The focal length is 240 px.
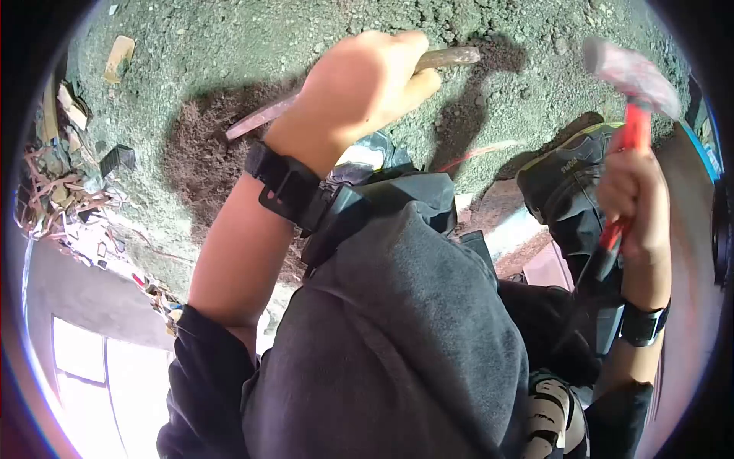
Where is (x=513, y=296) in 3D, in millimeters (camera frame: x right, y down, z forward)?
(206, 92, 290)

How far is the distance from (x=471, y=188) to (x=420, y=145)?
17.6 centimetres

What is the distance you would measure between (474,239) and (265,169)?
9.01 inches

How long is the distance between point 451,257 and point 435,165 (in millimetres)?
274

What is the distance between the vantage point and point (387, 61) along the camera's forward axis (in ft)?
0.383

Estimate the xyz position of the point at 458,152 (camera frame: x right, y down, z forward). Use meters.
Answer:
(0.140, -0.131, 0.349)

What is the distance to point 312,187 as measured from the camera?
154mm

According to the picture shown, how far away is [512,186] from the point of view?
433 millimetres

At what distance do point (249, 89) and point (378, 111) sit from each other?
0.192 m

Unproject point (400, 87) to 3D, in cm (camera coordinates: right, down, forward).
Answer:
(1.8, -9.3, 12.9)

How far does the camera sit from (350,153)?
0.264m

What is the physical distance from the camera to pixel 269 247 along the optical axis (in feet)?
0.493

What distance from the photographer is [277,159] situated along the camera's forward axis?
13.1 cm

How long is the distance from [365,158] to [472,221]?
422 millimetres

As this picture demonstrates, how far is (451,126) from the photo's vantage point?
305 millimetres

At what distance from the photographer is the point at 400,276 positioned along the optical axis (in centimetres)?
11.3

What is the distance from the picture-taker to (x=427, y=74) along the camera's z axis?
137 mm
